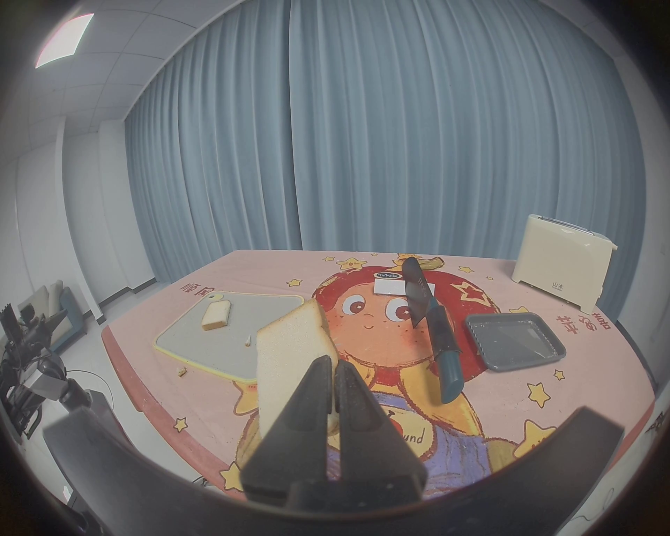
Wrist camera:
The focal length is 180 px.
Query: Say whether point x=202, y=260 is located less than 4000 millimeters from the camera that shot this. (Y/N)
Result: Y.
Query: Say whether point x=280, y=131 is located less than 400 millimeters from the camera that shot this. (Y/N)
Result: N.
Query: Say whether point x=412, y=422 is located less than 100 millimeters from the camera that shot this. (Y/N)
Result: N.
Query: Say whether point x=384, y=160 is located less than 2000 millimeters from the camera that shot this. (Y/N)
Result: Y.
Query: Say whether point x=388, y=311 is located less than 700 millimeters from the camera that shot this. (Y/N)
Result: Y.
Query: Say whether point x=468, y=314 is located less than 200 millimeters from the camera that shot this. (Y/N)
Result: N.
